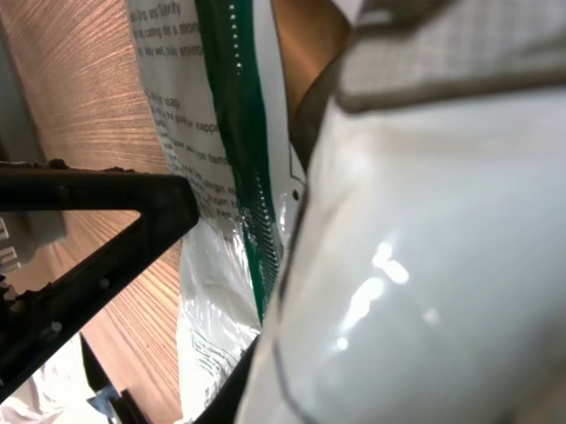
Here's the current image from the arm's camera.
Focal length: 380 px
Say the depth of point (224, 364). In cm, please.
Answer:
15 cm.
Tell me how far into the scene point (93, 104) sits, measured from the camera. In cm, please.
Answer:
19 cm.
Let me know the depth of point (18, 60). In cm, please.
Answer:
31 cm.
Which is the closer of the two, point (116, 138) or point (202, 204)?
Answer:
Point (202, 204).
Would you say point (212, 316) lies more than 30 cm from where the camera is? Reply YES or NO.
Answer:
NO.
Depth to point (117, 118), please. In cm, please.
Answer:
17 cm.
